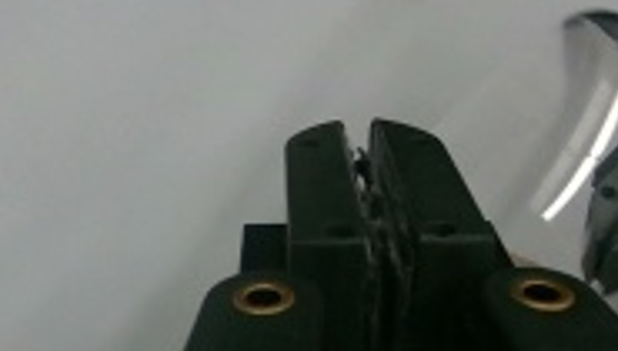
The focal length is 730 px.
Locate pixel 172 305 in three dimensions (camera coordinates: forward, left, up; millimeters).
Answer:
(263, 50, -48)

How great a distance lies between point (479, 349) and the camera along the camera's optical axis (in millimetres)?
77

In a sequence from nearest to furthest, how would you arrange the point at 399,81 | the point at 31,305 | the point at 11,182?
the point at 31,305, the point at 11,182, the point at 399,81

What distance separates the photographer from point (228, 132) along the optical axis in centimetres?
32.2

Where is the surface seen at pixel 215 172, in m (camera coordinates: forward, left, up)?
(0.306, 0.039, 0.001)

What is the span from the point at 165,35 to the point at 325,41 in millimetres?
83

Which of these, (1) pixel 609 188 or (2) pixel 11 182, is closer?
(1) pixel 609 188

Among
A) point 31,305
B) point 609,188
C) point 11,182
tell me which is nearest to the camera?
point 609,188

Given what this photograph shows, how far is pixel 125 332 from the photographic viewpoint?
0.25 m

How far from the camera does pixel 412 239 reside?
0.09 meters

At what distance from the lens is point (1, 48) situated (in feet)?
1.03

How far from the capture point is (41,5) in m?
0.34

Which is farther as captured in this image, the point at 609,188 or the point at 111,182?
the point at 111,182

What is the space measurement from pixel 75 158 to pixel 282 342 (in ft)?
0.79

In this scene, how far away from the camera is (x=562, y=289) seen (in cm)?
7.6

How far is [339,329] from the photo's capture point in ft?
0.28

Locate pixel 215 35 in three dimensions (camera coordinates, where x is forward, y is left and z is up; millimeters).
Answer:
(358, 46, 69)

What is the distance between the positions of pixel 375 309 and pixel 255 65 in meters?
0.28

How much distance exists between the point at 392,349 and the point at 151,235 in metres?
0.20

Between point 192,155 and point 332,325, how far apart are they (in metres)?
0.23

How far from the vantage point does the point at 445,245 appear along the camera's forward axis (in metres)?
0.08
